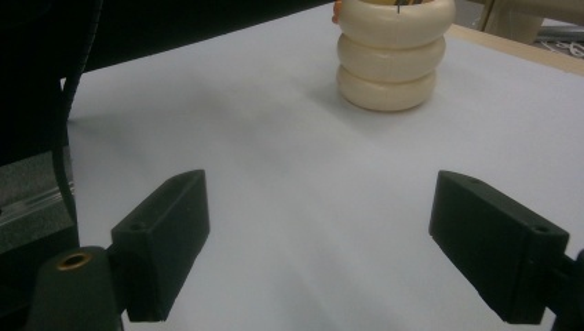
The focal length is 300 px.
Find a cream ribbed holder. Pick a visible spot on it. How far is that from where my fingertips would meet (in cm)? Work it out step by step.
Where the fingertips would meet: at (315, 183), depth ≈ 11.2 cm
Cream ribbed holder: at (391, 44), depth ≈ 25.3 cm
Ahead = object depth - fingertip depth = 25.3 - 11.2 = 14.1 cm
Right of the fingertips ≈ 7.6 cm
Down from the fingertips ≈ -10.9 cm
Straight-line distance = √(ahead² + right² + down²) = √(14.1² + 7.6² + (-10.9)²) = 19.4 cm
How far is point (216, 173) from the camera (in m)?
0.259
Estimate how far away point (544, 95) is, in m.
0.306
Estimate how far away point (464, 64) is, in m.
0.365
